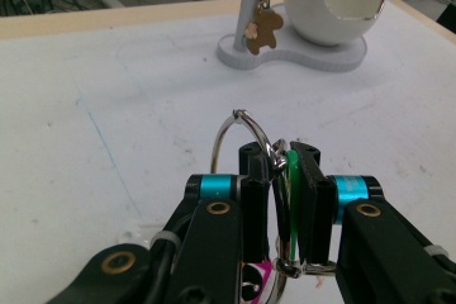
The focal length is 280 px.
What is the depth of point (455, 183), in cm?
30.5
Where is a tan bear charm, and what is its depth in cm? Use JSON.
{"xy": [266, 22], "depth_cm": 30.5}
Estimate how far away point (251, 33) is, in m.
0.319
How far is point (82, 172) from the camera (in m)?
0.219
